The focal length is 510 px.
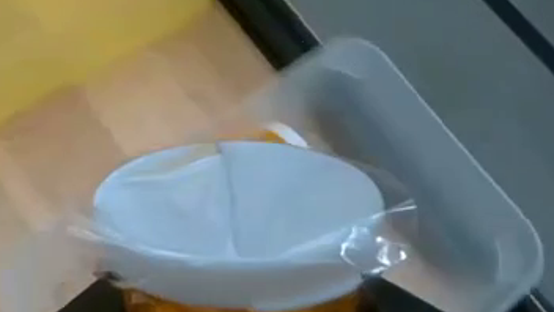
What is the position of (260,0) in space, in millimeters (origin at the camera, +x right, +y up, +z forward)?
(-11, 86, 294)

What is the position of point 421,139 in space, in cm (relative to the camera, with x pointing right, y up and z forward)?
(6.3, 0.7, 24.4)

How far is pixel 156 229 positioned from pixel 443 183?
0.190 m

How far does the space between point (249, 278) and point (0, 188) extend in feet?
0.659

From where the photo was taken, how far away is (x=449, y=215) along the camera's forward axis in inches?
9.62

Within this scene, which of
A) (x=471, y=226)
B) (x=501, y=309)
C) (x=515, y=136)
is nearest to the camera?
(x=501, y=309)

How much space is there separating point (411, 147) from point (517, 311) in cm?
8.7

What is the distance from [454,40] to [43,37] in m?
0.838

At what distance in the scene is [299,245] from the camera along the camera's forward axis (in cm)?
7.7

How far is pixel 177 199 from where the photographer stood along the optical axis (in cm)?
8.5

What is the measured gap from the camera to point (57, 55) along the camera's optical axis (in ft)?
0.741

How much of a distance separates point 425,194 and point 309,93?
73 millimetres

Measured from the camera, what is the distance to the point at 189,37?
0.944 feet

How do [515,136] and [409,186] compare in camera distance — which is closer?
[409,186]

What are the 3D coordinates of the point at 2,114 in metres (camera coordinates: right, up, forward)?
(-0.134, 0.021, 0.233)

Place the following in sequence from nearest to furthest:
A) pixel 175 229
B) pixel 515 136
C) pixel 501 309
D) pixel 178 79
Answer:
pixel 175 229
pixel 501 309
pixel 178 79
pixel 515 136

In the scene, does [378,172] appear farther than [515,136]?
No

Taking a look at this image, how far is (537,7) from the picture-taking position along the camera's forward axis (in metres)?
1.048

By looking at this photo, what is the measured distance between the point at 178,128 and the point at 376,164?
0.332 ft

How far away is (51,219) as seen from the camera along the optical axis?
0.746 ft

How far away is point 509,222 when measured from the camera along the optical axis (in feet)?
0.746

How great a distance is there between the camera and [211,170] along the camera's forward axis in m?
0.092

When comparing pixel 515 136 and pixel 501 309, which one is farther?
pixel 515 136
